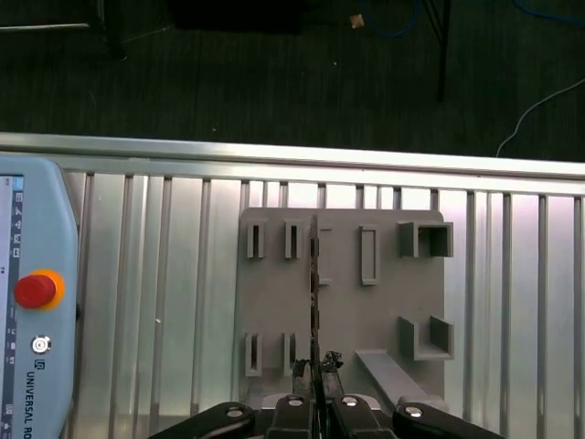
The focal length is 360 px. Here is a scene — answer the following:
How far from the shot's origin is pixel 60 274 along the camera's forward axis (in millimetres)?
327

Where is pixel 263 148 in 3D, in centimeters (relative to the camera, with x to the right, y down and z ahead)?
(-2.8, -7.8, 37.3)

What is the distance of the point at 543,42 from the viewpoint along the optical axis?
4.111 ft

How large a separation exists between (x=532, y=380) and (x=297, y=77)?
1.058m

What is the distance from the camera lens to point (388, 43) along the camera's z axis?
120.8 cm

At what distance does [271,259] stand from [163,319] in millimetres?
124

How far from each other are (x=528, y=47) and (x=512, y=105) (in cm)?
22.4

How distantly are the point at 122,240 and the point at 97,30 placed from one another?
38.89 inches

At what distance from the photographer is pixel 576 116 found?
123.6cm

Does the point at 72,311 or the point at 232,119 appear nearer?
the point at 72,311

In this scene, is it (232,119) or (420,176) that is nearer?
(420,176)

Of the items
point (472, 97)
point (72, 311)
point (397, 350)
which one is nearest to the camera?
point (72, 311)

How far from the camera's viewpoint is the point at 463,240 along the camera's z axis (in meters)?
0.378

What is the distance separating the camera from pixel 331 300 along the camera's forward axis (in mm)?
363

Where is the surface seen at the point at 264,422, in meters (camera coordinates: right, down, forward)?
(-0.008, 0.060, 0.109)

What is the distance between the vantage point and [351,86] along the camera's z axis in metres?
1.189

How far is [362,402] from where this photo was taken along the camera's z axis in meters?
0.115

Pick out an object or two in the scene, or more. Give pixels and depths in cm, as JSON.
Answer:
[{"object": "table", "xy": [165, 275], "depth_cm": 36.4}, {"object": "parts tray", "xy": [343, 320], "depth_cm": 36.3}]
